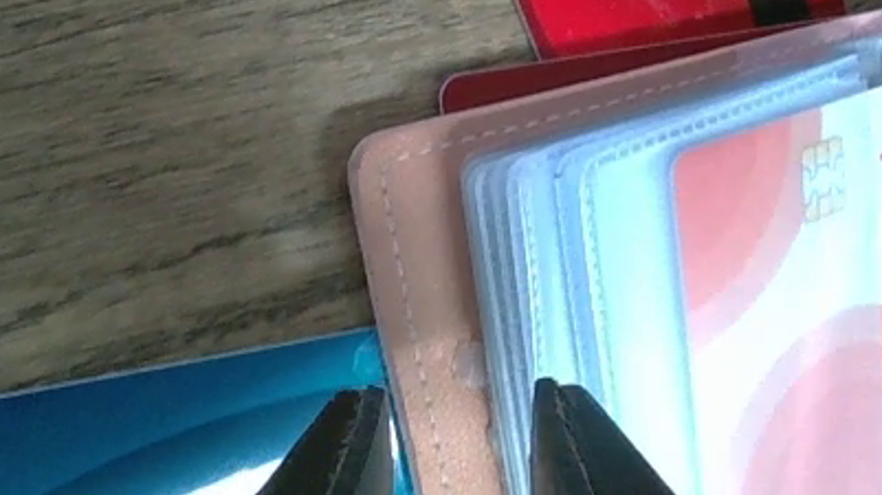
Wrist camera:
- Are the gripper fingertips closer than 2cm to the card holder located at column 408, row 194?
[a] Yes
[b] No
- b
